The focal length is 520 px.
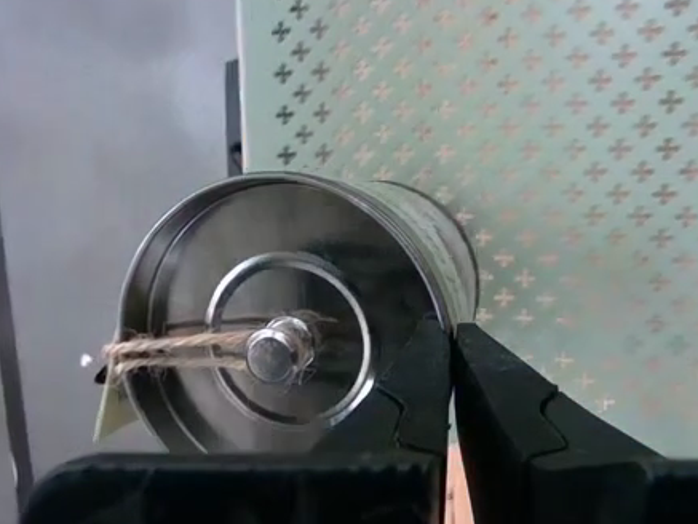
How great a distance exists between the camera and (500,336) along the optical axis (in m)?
0.199

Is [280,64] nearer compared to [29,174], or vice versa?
[280,64]

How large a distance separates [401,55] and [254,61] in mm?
60

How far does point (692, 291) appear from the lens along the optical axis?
0.174 metres

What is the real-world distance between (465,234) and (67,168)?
1586 millimetres

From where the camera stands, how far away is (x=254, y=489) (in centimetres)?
3.5

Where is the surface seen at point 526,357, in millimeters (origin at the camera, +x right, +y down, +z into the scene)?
(70, 37, 197)

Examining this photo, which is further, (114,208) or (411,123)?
(114,208)

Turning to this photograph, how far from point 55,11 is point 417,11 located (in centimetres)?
160.4

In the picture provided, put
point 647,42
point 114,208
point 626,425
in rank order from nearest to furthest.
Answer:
1. point 647,42
2. point 626,425
3. point 114,208

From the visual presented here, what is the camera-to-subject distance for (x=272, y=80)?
0.211 m

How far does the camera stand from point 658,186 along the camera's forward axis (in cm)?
17.3

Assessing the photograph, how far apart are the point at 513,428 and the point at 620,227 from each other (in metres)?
0.144

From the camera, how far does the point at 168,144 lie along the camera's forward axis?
1409 mm

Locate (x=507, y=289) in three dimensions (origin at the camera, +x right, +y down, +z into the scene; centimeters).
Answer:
(6.1, 1.1, 19.6)

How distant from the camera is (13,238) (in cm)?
163.7

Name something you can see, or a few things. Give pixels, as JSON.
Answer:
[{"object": "silvery jar-like holder", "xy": [272, 321]}]

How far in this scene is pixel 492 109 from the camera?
7.38 inches
